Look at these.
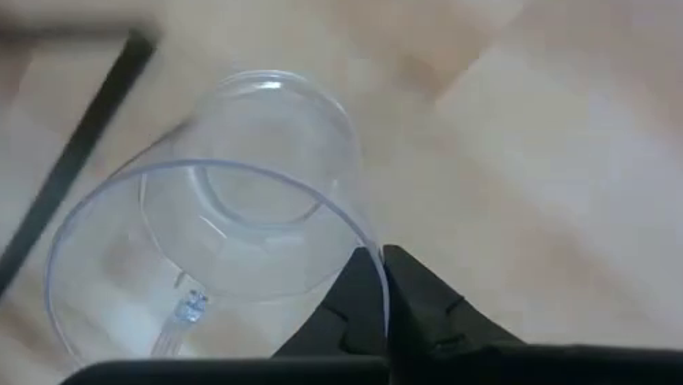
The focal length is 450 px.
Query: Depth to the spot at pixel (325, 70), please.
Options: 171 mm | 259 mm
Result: 171 mm
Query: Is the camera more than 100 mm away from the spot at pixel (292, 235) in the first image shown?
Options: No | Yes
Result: Yes
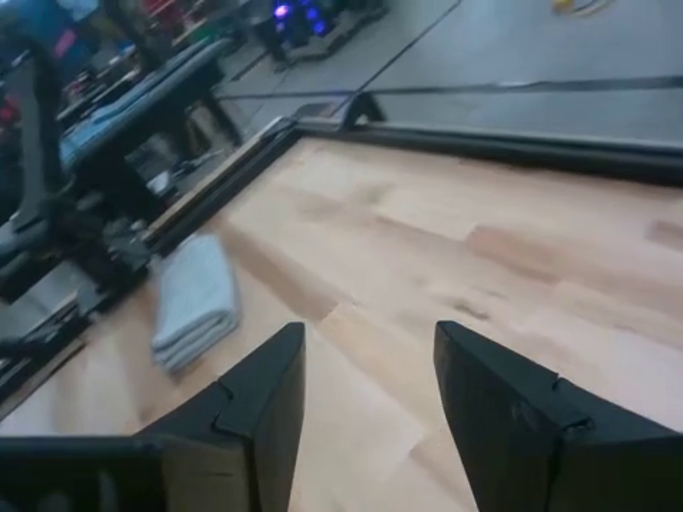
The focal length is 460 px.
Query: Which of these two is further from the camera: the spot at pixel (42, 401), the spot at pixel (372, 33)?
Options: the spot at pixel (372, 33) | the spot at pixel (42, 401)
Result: the spot at pixel (372, 33)
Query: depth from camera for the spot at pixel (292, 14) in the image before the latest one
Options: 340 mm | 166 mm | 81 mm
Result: 166 mm
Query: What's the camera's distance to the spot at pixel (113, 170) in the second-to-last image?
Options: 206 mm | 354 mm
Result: 206 mm
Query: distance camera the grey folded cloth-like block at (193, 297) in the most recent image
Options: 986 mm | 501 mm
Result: 501 mm
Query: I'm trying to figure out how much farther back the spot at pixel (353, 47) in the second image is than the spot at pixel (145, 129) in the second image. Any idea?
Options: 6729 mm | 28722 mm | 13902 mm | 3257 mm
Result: 3257 mm
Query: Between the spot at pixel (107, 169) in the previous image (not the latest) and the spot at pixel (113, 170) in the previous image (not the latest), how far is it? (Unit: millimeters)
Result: 3 mm
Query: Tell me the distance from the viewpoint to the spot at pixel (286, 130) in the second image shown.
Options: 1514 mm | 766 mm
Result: 766 mm
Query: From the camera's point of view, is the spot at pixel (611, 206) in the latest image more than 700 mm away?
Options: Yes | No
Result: No
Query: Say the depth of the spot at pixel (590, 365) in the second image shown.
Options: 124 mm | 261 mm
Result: 261 mm
